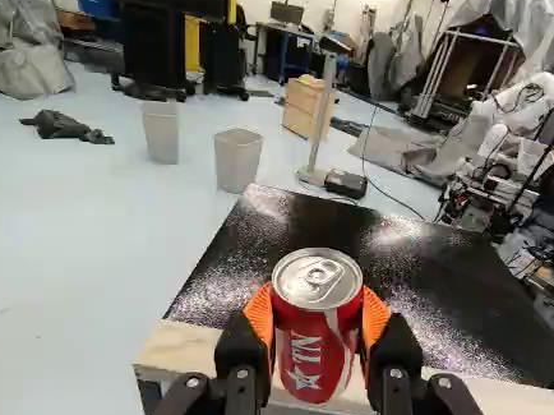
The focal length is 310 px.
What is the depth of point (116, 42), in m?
4.461
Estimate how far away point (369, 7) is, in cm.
705.0
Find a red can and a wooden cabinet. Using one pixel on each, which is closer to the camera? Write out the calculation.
Red can: pixel (317, 345), depth ≈ 19.2 cm
Wooden cabinet: pixel (305, 105), depth ≈ 339.0 cm
Comparison: 19.2 < 339.0
Answer: red can
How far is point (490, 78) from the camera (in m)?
4.116
